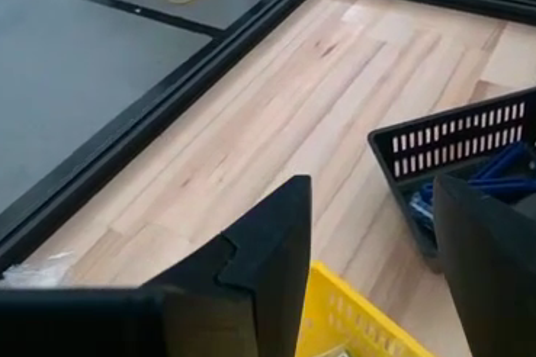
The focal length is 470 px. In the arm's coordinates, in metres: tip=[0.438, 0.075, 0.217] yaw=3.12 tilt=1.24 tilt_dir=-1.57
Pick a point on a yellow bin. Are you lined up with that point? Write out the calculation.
Yellow bin: at (346, 324)
Going straight down, the gripper lands: below the image
Offset right in the image ≈ -0.011 m
Offset up in the image ≈ 0.064 m
Image right, in the arm's axes = (cos(yaw), sin(yaw)) = (cos(3.12), sin(3.12)) = (-1.000, 0.022)
Image up, in the arm's axes = (-sin(yaw), cos(yaw)) = (-0.022, -1.000)
Move = offset right · image right + offset up · image up = -0.011 · (-1.000, 0.022) + 0.064 · (-0.022, -1.000) = (0.010, -0.064) m
Goal = tip + move = (0.438, 0.075) + (0.010, -0.064) = (0.448, 0.011) m
Length of the move = √(0.010² + (-0.064)²) = 0.065 m
Lined up (within 0.02 m)? 0.065 ≥ 0.02, so no
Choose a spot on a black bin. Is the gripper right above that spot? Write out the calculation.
Black bin: at (442, 144)
Going straight down, the gripper lands: below the image
Offset right in the image ≈ 0.068 m
Offset up in the image ≈ 0.207 m
Image right, in the arm's axes = (cos(yaw), sin(yaw)) = (cos(3.12), sin(3.12)) = (-1.000, 0.022)
Image up, in the arm's axes = (-sin(yaw), cos(yaw)) = (-0.022, -1.000)
Move = offset right · image right + offset up · image up = 0.068 · (-1.000, 0.022) + 0.207 · (-0.022, -1.000) = (-0.073, -0.206) m
Goal = tip + move = (0.438, 0.075) + (-0.073, -0.206) = (0.365, -0.131) m
Length of the move = √((-0.073)² + (-0.206)²) = 0.219 m
Lined up (within 0.02 m)? 0.219 ≥ 0.02, so no
